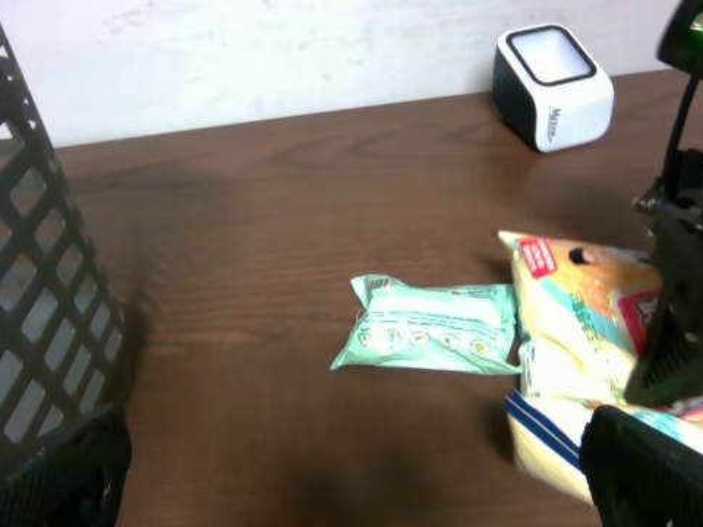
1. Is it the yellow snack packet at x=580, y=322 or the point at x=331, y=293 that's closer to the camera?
the yellow snack packet at x=580, y=322
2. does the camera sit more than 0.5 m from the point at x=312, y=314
nope
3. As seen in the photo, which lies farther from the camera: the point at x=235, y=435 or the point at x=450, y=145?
the point at x=450, y=145
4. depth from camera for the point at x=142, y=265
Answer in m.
~0.420 m
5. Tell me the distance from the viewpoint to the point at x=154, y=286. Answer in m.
~0.400 m
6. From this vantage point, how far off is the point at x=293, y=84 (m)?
~0.574 m
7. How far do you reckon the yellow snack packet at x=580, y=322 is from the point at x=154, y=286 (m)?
~0.325 m
